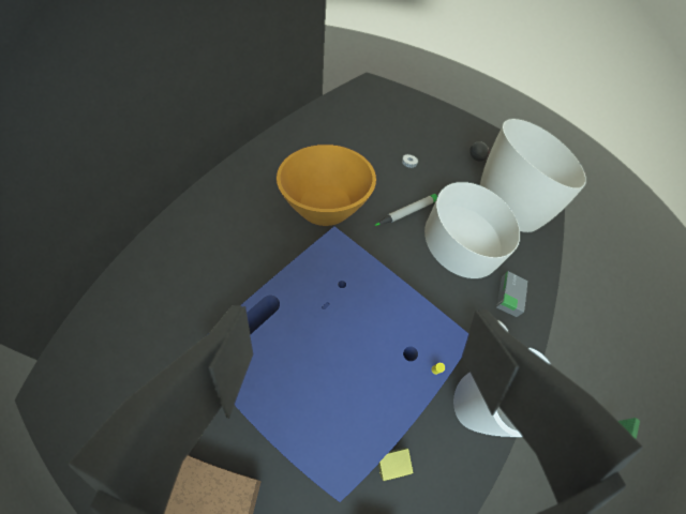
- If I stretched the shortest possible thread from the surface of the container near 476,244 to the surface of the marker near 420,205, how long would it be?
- 12 mm.
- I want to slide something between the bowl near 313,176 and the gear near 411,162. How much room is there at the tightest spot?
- 116 mm.
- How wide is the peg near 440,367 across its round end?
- 9 mm.
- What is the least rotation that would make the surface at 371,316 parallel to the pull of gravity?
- 90 deg.
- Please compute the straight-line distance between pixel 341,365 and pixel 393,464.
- 123 mm.
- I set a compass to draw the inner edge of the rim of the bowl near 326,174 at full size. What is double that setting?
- 121 mm.
